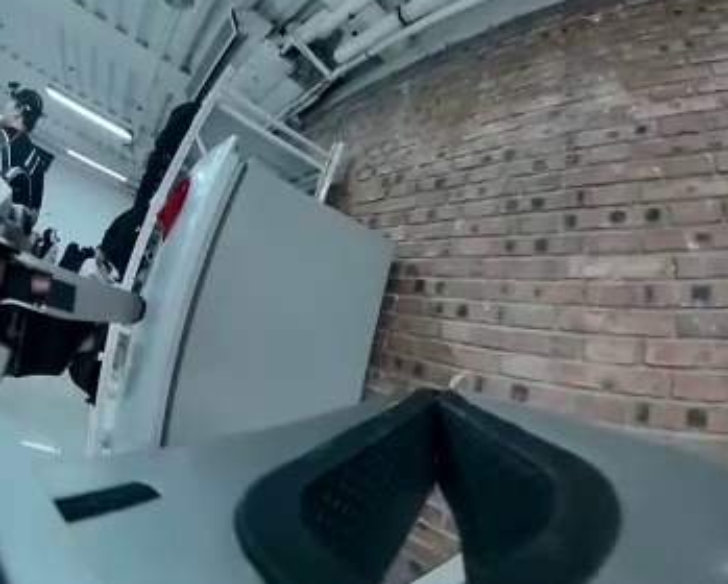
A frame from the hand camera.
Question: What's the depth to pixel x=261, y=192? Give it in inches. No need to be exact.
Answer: I'd estimate 27in.

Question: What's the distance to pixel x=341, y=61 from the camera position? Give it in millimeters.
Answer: Estimated at 1424mm.

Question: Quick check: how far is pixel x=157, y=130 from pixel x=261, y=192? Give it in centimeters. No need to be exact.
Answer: Just about 420cm.

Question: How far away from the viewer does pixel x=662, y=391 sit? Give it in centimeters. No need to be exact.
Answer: The camera is 43cm from pixel x=662, y=391.

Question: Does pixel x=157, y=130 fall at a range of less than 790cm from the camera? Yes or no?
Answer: Yes.

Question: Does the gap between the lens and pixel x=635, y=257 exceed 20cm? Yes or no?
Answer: Yes.

